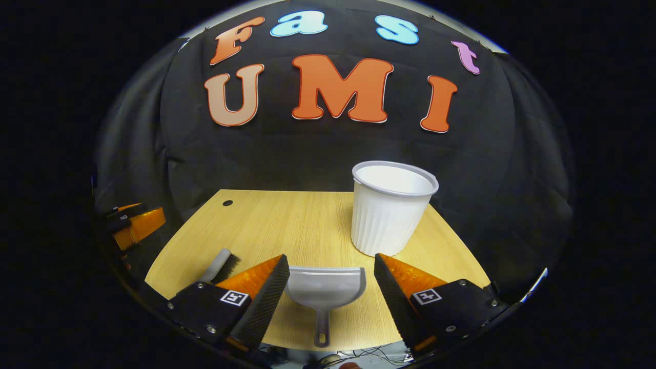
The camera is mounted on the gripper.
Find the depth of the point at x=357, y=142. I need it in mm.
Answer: 474 mm
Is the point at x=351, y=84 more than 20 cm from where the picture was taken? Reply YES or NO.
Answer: YES
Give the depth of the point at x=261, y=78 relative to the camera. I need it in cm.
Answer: 33.7 cm
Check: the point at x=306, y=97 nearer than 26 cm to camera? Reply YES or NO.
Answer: NO
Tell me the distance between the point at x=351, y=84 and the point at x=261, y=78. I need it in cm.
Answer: 25.8 cm
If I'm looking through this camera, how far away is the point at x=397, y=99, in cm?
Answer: 36.6 cm
